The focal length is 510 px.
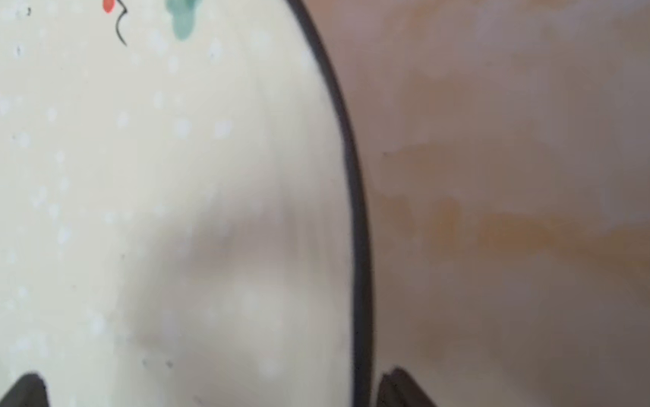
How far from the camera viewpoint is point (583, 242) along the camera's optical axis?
11.5 centimetres

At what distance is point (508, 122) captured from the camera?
12.3 cm

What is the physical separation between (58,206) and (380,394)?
0.111 meters

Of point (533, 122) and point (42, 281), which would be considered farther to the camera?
point (42, 281)

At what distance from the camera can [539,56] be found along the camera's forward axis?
119 millimetres

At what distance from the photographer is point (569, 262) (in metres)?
0.117

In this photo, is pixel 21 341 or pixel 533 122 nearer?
pixel 533 122

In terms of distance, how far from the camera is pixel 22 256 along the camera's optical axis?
0.508 feet

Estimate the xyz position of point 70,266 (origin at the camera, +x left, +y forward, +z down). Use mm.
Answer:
(79, 150, 19)

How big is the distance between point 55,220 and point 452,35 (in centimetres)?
12.6

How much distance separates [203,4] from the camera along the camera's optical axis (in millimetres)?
109

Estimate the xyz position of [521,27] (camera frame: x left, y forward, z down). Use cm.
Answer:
(-4.2, 12.1, -3.7)

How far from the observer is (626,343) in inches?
4.36

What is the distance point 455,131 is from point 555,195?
2.5cm

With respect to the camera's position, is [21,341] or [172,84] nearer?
[172,84]

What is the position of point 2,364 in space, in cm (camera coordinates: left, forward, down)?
(10.1, 15.2, 4.8)

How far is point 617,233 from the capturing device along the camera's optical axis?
111 millimetres

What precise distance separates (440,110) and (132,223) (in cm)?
8.7

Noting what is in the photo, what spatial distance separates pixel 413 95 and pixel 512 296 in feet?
0.160

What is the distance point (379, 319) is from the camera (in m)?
0.148
